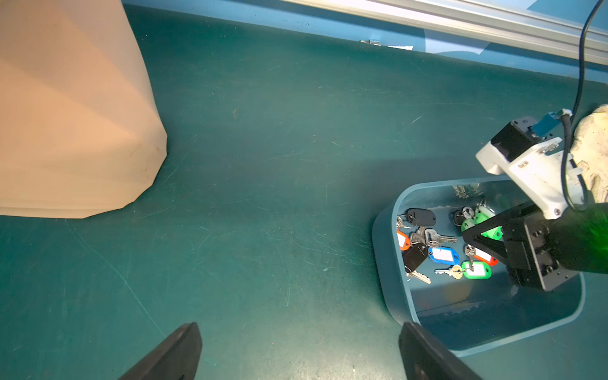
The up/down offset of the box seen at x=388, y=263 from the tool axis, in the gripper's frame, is 8 centimetres down.
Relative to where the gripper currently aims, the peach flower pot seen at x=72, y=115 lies 12 centimetres to the left and 8 centimetres up.
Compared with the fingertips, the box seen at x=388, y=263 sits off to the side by 10 centimetres to the right.
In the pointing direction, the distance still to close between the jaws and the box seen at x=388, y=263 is 12 centimetres.
